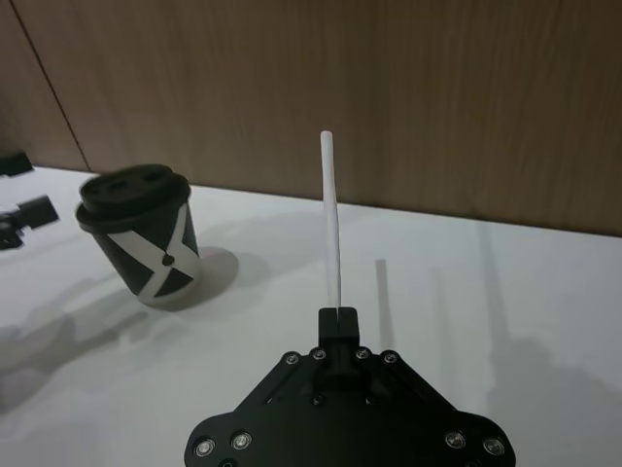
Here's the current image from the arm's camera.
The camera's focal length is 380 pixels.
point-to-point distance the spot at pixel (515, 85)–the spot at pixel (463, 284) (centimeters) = 17.8
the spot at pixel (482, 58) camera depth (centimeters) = 31.1
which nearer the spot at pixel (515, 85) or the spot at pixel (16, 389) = spot at pixel (16, 389)
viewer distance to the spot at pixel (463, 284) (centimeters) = 26.8
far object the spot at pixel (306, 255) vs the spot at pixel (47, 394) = spot at pixel (306, 255)
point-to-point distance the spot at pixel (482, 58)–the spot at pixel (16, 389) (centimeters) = 40.6
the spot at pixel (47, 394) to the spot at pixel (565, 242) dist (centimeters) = 37.0
